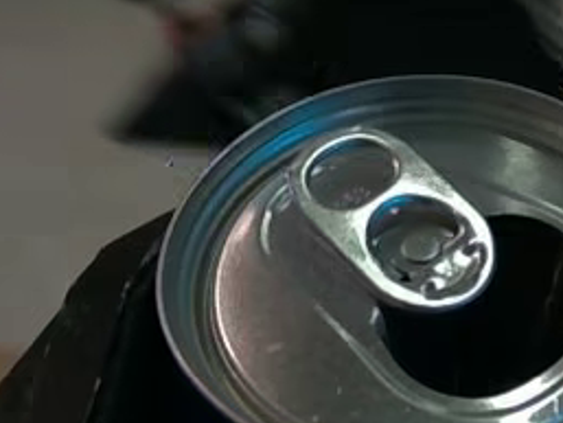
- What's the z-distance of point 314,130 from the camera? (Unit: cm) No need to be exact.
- 9 centimetres.
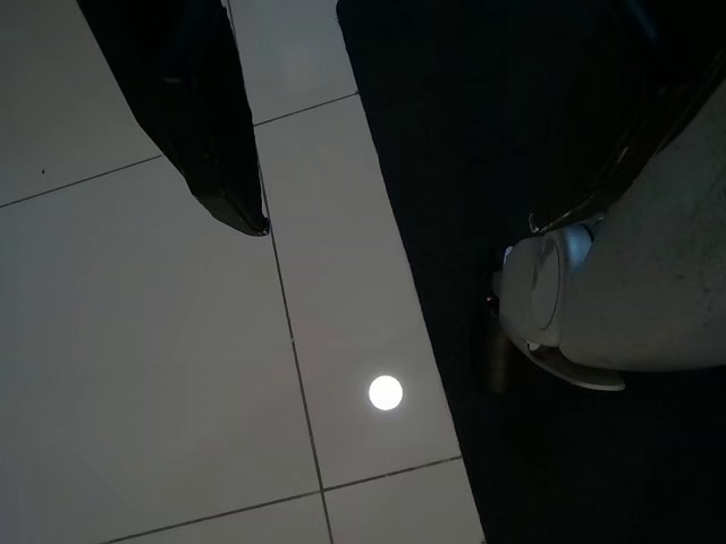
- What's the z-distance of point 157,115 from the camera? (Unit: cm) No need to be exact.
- 7 centimetres.
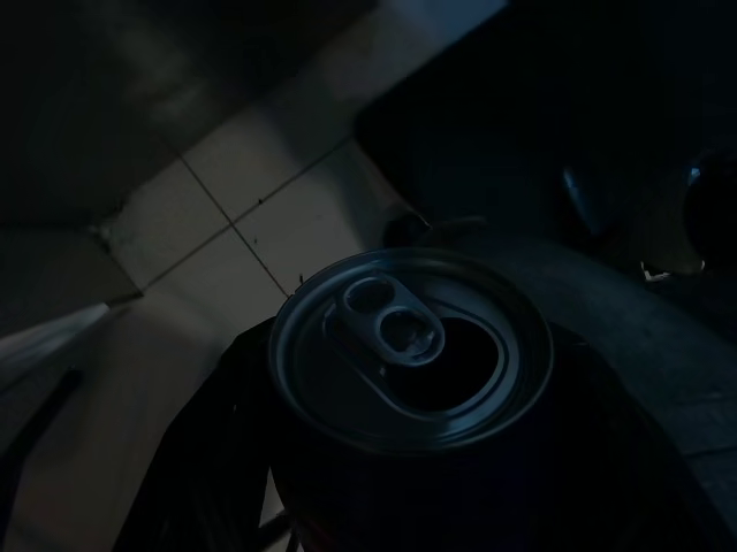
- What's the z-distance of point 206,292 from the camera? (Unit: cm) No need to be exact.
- 58 centimetres.
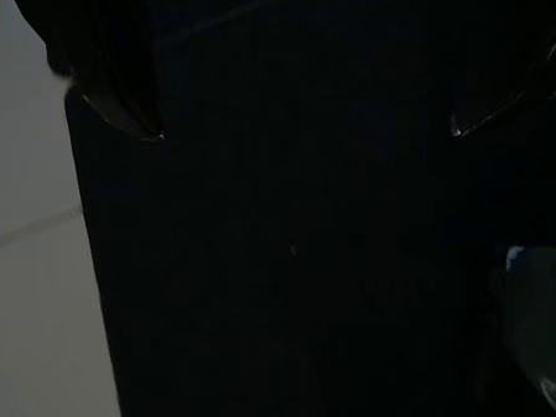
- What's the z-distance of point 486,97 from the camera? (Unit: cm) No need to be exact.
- 9 centimetres.
